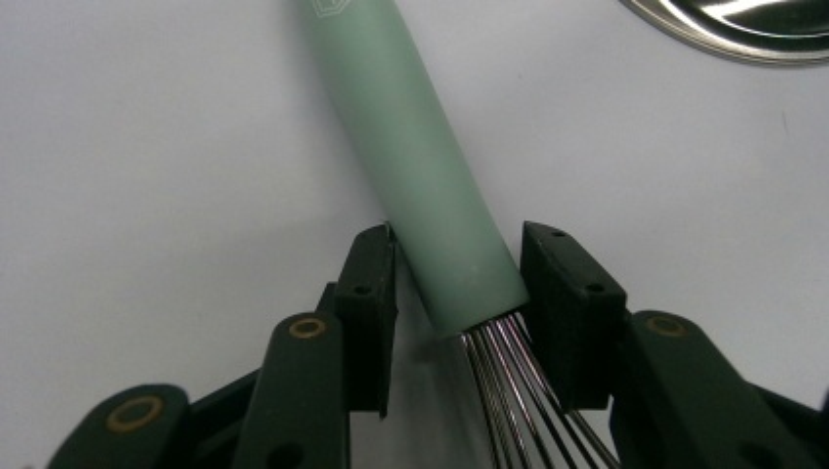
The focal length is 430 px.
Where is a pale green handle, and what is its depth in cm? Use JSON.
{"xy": [468, 278], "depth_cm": 9.1}
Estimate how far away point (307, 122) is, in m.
0.12
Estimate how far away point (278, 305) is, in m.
0.11
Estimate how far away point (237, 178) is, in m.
0.11
